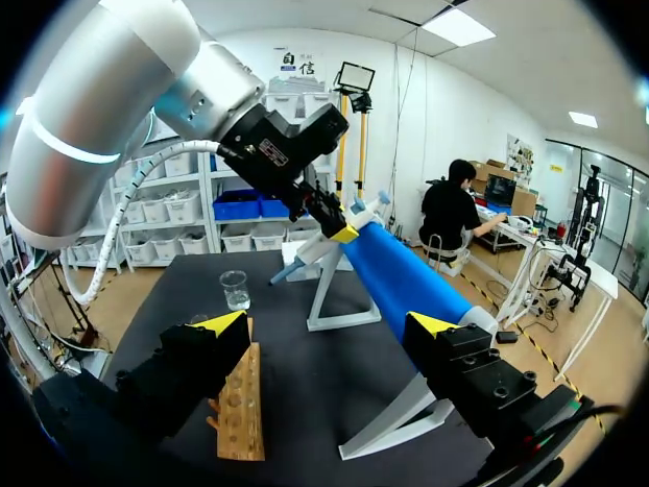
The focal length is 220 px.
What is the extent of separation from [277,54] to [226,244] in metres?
2.091

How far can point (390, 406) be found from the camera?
0.487 ft

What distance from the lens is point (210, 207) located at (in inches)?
68.36

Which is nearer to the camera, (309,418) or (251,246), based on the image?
(309,418)

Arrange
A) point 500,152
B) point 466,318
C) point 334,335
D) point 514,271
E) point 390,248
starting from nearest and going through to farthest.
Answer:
point 466,318, point 390,248, point 334,335, point 514,271, point 500,152

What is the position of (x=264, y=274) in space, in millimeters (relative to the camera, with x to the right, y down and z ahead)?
(-181, 95, 644)

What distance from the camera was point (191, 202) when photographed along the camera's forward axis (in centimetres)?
160.6

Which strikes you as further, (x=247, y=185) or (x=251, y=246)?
(x=247, y=185)

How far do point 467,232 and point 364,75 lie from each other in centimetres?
155.3

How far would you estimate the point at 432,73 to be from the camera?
1.982 meters

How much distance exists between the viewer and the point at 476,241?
9.090ft

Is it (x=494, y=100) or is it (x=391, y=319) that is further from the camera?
(x=494, y=100)

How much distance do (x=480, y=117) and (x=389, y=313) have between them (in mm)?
3702

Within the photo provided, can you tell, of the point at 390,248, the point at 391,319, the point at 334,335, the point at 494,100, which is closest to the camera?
the point at 391,319

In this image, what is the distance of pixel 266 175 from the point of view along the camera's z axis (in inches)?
7.82

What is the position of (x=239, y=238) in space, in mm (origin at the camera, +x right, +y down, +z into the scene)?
(-793, -46, 1950)

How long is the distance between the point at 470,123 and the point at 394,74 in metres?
1.372

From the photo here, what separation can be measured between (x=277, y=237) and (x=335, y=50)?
217.5 centimetres

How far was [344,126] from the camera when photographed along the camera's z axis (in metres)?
0.186

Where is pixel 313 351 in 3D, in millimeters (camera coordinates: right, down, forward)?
(-22, 213, 394)

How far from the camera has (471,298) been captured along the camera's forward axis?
5.356 feet

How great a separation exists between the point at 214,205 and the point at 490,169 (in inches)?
134.15

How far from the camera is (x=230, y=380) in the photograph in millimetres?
239
